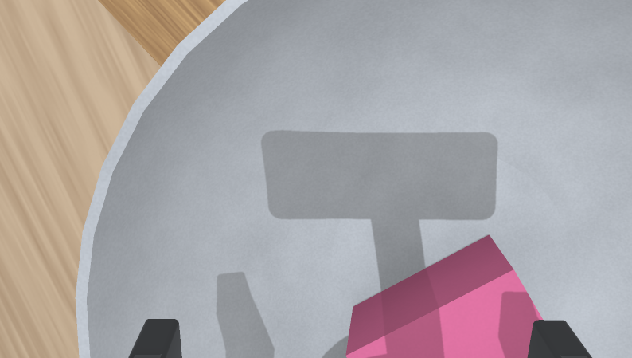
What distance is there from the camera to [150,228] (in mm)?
157

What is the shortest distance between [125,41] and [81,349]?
10.9 centimetres

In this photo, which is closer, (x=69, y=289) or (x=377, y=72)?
(x=377, y=72)

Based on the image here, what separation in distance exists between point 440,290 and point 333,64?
7.4 cm

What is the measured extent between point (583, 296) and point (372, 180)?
80 mm

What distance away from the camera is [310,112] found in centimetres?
17.5

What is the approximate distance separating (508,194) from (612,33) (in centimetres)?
6.1

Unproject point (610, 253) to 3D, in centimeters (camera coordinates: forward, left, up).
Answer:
(18.4, -9.6, -2.4)

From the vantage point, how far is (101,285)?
14.4cm

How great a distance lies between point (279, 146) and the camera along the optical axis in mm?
178

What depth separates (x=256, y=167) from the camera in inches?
6.98

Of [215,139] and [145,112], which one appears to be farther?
[215,139]

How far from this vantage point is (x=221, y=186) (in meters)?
0.173

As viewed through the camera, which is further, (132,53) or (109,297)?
(132,53)

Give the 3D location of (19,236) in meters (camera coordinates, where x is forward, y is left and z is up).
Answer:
(0.218, 0.115, -0.022)

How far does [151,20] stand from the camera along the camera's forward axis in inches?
7.74

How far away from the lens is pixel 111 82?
0.667 ft
